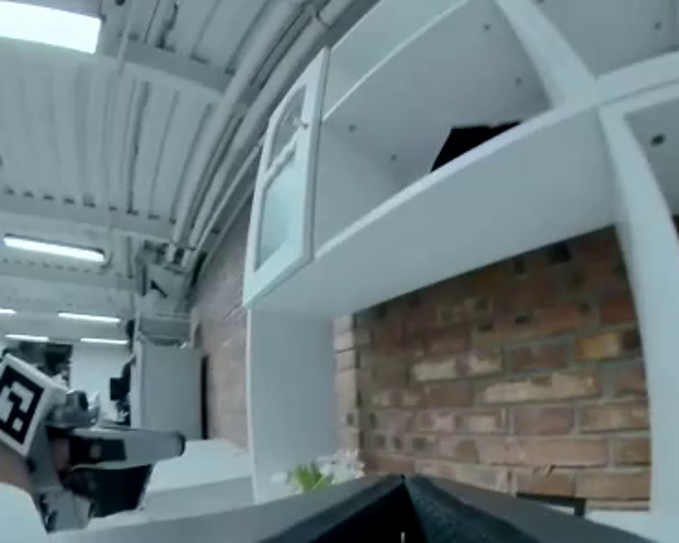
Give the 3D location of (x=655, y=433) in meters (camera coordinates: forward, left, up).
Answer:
(0.153, -0.362, -0.167)

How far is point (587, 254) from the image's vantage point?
360 millimetres

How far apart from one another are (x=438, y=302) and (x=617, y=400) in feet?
1.322

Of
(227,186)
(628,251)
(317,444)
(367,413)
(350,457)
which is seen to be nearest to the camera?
(628,251)

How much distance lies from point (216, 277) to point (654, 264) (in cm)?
292.8

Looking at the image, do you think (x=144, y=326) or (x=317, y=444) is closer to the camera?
(x=317, y=444)

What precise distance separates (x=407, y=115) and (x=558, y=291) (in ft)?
1.489

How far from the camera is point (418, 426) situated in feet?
1.790

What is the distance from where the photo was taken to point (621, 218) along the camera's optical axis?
224mm

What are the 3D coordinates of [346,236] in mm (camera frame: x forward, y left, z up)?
(396, -10, 49)

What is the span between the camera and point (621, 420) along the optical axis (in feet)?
0.790

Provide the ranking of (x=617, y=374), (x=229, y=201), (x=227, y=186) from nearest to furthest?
(x=617, y=374) → (x=227, y=186) → (x=229, y=201)

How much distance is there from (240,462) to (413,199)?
1403 millimetres

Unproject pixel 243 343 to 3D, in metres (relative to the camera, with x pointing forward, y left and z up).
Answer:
(1.632, 0.582, -0.407)

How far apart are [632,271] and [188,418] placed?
2.875 m

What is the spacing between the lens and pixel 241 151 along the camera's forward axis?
186.2 centimetres

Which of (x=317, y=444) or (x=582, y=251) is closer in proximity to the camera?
(x=582, y=251)

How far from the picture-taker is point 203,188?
2.370 m

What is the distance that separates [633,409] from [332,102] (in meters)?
0.839

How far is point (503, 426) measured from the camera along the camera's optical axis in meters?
0.393

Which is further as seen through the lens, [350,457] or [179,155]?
[179,155]

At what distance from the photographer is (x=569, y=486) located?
0.260m

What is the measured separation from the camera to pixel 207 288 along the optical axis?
302.3 cm
